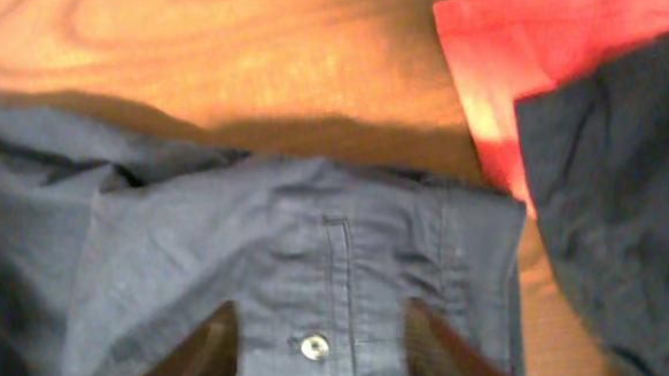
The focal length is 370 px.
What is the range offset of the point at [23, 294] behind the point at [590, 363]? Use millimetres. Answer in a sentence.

My estimate is 58 mm.

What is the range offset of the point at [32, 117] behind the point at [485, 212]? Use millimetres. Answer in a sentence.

My estimate is 58 mm.

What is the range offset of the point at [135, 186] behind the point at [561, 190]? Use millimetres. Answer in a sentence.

My estimate is 53 mm.

